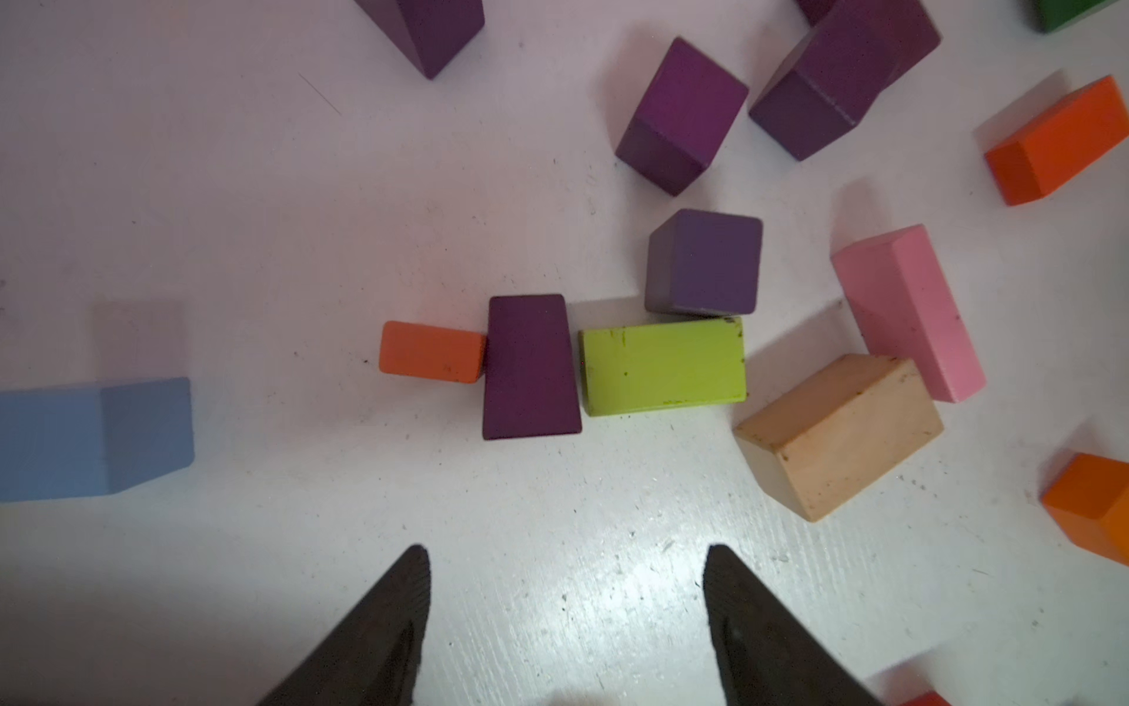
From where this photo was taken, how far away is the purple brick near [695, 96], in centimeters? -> It's roughly 12.8 centimeters from the lens.
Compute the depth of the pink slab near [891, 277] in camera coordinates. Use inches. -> Roughly 5.7 inches.
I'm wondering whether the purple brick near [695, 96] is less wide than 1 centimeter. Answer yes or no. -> No.
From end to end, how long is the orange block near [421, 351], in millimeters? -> Roughly 31 millimeters.
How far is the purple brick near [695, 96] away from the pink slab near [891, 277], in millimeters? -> 94 millimeters or so.
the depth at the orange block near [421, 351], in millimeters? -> That's 120 millimeters.
